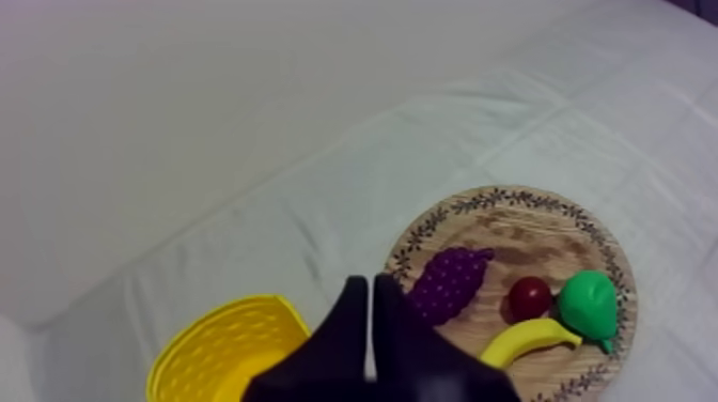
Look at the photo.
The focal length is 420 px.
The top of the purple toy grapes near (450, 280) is 5 centimeters above the table.
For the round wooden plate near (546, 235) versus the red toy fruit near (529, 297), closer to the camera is the red toy fruit.
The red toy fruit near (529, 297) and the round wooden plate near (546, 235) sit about 13 centimeters from each other.
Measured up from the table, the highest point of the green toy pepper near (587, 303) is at 6 centimeters.
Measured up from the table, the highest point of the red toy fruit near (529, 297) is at 5 centimeters.
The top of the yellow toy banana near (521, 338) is 4 centimeters above the table.
